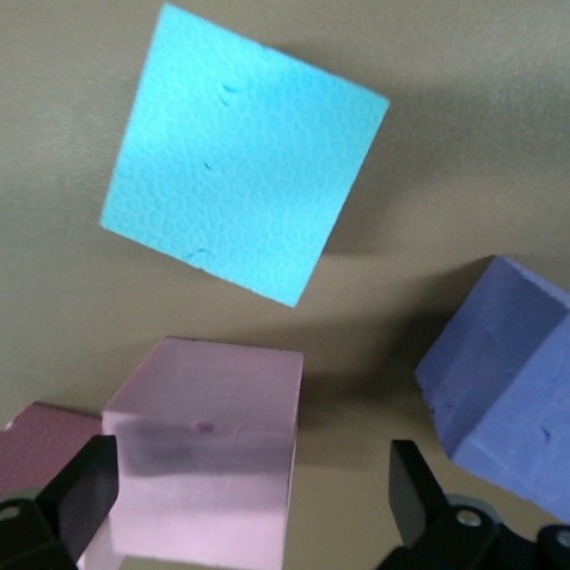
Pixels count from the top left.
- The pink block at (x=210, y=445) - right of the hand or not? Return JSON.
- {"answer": false}
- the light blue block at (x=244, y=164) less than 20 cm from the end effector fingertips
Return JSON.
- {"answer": true}
